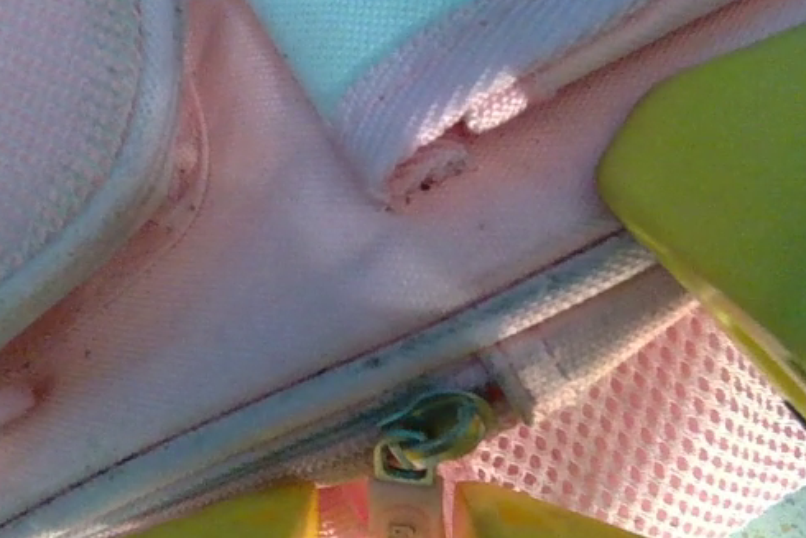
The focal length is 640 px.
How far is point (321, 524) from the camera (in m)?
0.089
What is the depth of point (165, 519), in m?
0.085
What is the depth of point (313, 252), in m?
0.079
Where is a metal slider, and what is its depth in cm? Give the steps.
Location: (436, 426)
Edges: (375, 475), (479, 396)
Size in the image = √((479 − 375)² + (475 − 396)²) = 131 px
Actual size ≈ 1.7 cm
Depth = focal length × actual size / size in the image = 640 × 1.7 / 131 = 8.3 cm
